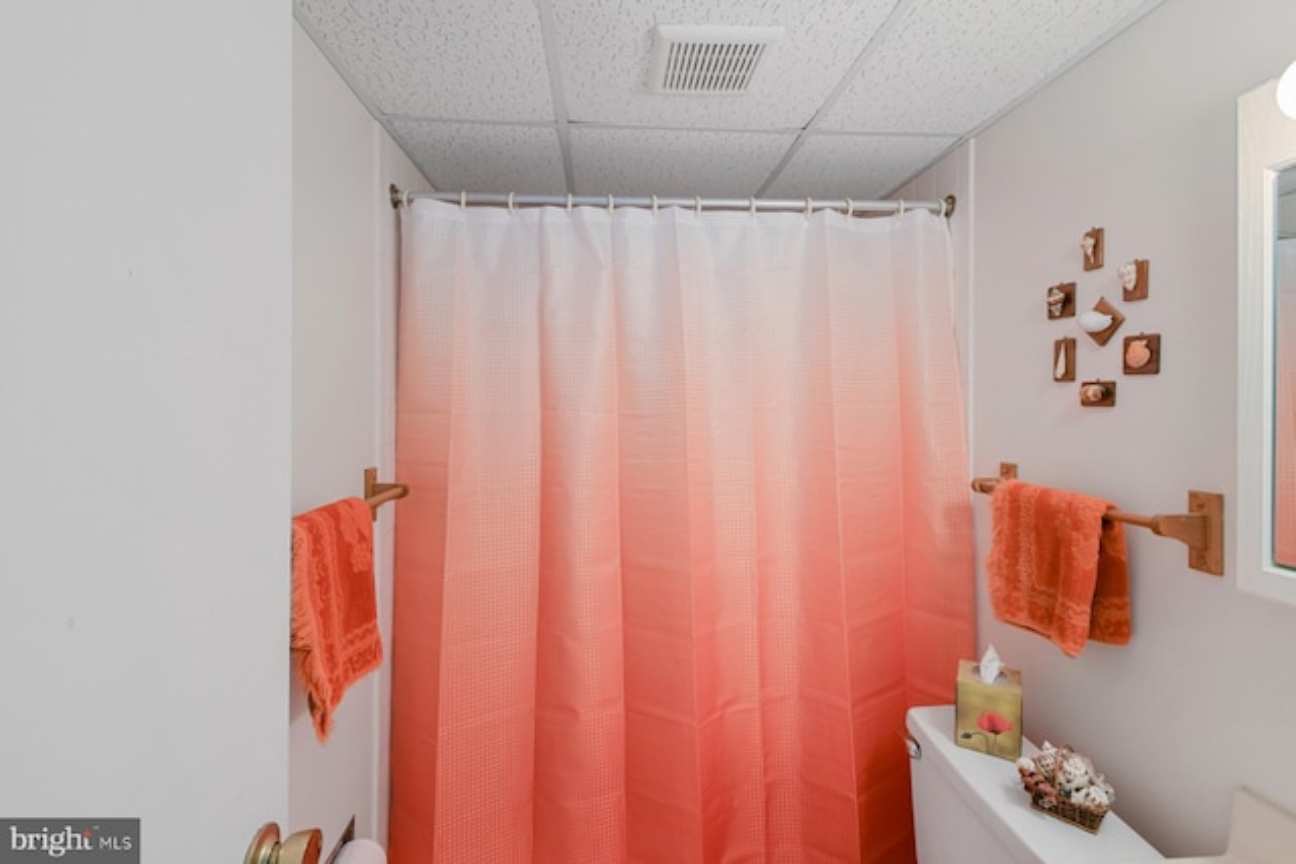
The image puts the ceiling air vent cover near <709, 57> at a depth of 111.9 centimeters.
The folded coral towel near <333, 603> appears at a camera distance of 100.1 centimeters.
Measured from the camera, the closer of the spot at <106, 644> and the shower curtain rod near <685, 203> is the spot at <106, 644>.
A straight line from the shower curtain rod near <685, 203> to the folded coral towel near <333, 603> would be 120.2 centimeters long.
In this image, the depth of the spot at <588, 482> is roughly 143.9 centimeters.
